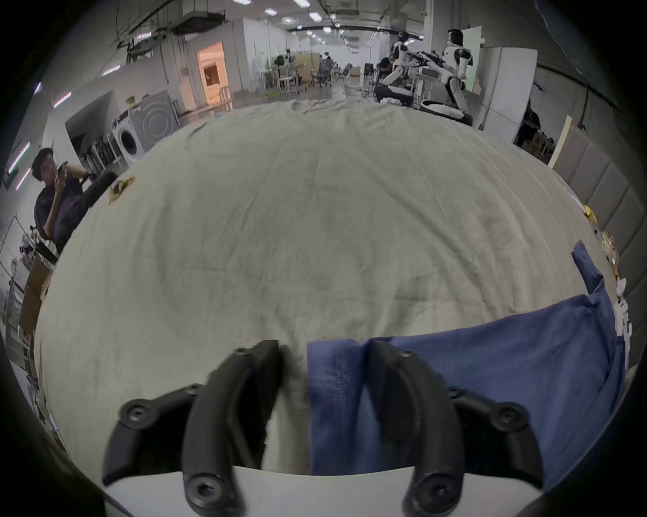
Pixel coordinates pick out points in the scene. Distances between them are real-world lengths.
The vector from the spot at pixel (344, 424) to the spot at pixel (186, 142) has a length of 632 millimetres.
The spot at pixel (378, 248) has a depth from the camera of 146 millimetres.
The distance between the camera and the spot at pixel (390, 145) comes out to 266 millimetres.
